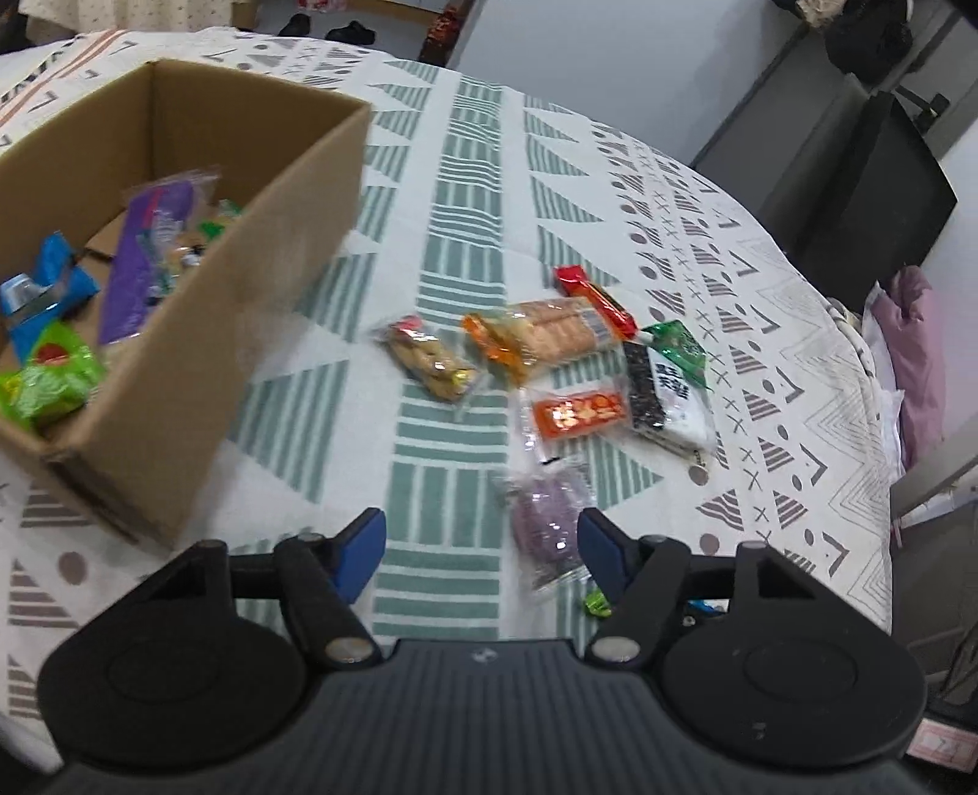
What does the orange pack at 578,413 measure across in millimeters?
23 millimeters
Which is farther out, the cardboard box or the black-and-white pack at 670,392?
the black-and-white pack
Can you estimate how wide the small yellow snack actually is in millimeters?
23 millimeters
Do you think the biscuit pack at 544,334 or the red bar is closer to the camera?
the biscuit pack
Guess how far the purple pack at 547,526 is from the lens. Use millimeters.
194 millimeters
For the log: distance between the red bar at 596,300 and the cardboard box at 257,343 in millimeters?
218 millimeters
